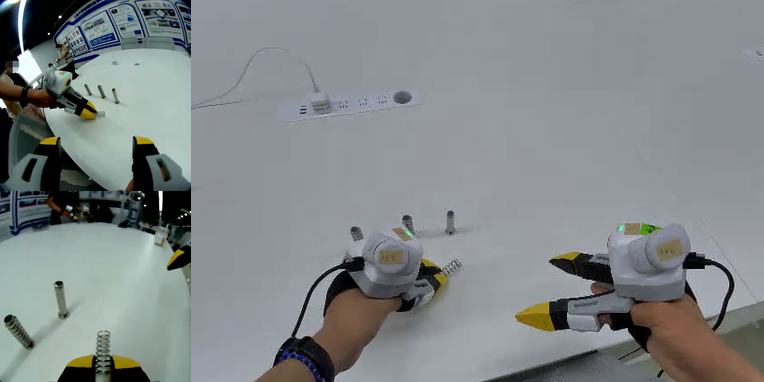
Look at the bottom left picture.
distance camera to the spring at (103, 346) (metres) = 0.127
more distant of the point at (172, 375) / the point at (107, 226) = point at (107, 226)
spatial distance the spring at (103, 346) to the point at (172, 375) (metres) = 0.108
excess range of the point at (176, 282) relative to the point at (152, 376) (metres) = 0.191
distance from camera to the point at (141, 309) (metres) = 0.184
